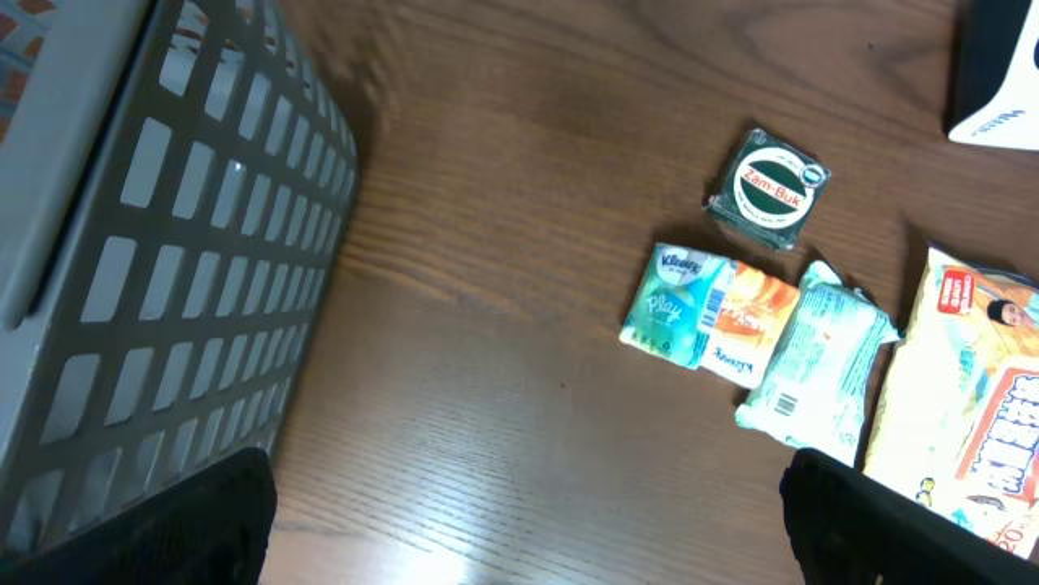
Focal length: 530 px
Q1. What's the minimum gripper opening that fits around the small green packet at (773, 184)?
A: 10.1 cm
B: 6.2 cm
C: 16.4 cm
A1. B: 6.2 cm

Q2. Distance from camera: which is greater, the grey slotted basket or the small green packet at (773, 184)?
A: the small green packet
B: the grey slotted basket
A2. A: the small green packet

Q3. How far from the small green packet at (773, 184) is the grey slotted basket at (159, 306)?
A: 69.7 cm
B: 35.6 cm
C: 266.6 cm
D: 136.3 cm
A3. B: 35.6 cm

